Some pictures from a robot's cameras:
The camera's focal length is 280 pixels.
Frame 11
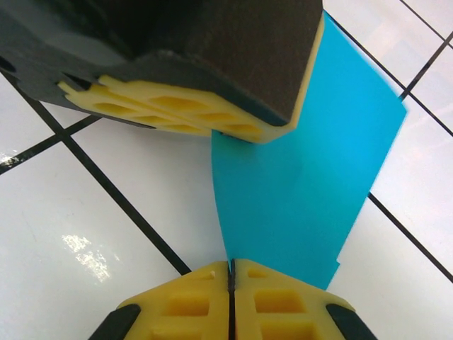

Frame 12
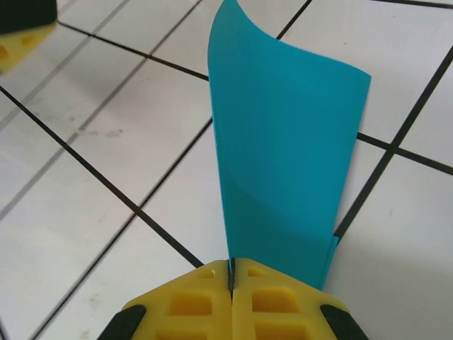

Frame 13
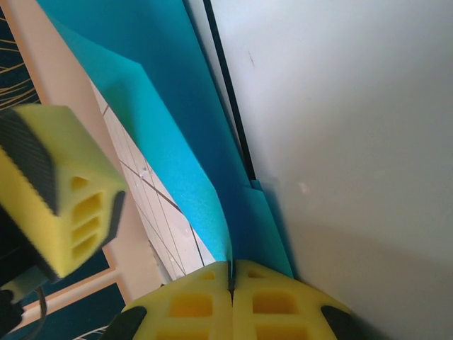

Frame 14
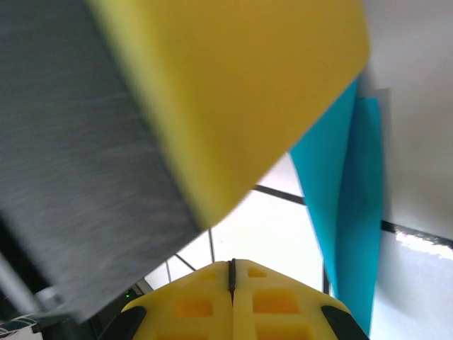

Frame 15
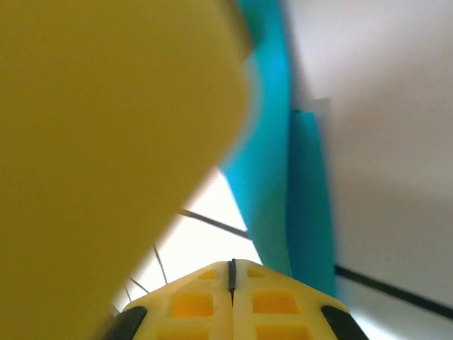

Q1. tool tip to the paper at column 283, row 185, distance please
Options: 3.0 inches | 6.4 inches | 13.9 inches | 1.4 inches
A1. 1.4 inches

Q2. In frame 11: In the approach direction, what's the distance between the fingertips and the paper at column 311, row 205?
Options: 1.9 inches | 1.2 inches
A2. 1.9 inches

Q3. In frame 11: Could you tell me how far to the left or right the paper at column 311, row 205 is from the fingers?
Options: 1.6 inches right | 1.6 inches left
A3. 1.6 inches right

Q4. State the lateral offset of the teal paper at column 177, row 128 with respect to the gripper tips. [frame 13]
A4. 0.6 inches left

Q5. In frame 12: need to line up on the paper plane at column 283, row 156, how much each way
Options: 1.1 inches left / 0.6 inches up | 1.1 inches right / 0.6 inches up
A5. 1.1 inches right / 0.6 inches up

